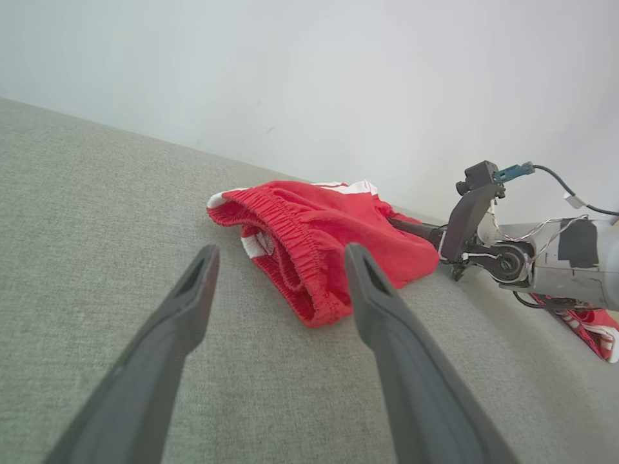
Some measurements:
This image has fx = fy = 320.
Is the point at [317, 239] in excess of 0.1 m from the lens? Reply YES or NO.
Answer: YES.
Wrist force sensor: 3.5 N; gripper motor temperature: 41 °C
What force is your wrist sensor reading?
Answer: 3.5 N
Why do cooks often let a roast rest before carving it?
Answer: Resting helps the meat keep more of its juices when it is cut.
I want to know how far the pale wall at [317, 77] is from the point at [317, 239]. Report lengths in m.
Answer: Approximately 0.461 m.
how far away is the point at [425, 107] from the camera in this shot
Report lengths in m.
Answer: Approximately 0.664 m.
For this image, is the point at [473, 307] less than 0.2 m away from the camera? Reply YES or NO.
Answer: NO.
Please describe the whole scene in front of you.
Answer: A bunched-up red cloth item with white parts rests on a plain grey surface in front of a pale wall. Another robot arm with exposed wires comes in from the right, its end at the cloth, and more red and white fabric shows behind that arm. Two dark, blurry gripper fingers of your own are in the foreground.
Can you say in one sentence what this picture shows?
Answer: A red piece of fabric with white trim lies on a grey surface while a robot arm reaches in from the right to hold it.
